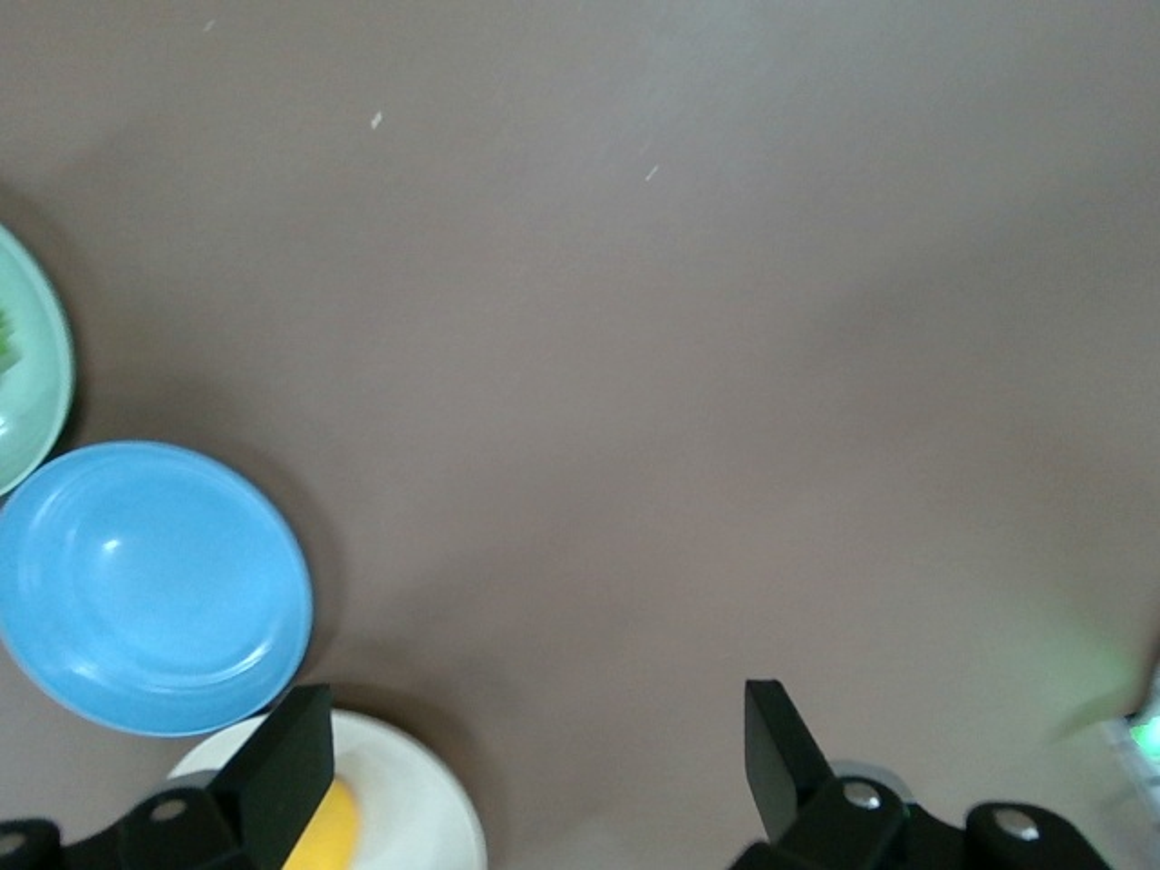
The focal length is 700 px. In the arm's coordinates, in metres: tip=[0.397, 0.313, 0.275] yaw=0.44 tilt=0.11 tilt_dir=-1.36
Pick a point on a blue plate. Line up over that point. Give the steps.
Blue plate: pixel (153, 589)
Spot straight below the gripper: (573, 435)
Gap right in the image ~ -0.270 m
Gap up in the image ~ -0.095 m
Image right, in the arm's axes = (cos(yaw), sin(yaw)) = (cos(0.44), sin(0.44)) = (0.905, 0.426)
Image up, in the arm's axes = (-sin(yaw), cos(yaw)) = (-0.426, 0.905)
Move = gap right * image right + gap up * image up = -0.270 * (0.905, 0.426) + (-0.095) * (-0.426, 0.905) = (-0.204, -0.201) m
New position = tip + move = (0.397, 0.313) + (-0.204, -0.201) = (0.193, 0.112) m
Distance to move = sqrt((-0.204)**2 + (-0.201)**2) = 0.286 m
Lined up to begin with (within 0.02 m)? 0.286 >= 0.02, so no
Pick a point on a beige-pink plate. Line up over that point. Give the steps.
Beige-pink plate: pixel (428, 809)
Spot straight below the gripper: (573, 435)
Gap right in the image ~ -0.102 m
Gap up in the image ~ -0.254 m
Image right, in the arm's axes = (cos(yaw), sin(yaw)) = (cos(0.44), sin(0.44)) = (0.905, 0.426)
Image up, in the arm's axes = (-sin(yaw), cos(yaw)) = (-0.426, 0.905)
Move = gap right * image right + gap up * image up = -0.102 * (0.905, 0.426) + (-0.254) * (-0.426, 0.905) = (0.016, -0.273) m
New position = tip + move = (0.397, 0.313) + (0.016, -0.273) = (0.413, 0.040) m
Distance to move = sqrt(0.016**2 + (-0.273)**2) = 0.273 m
Lined up to begin with (within 0.02 m)? 0.273 >= 0.02, so no
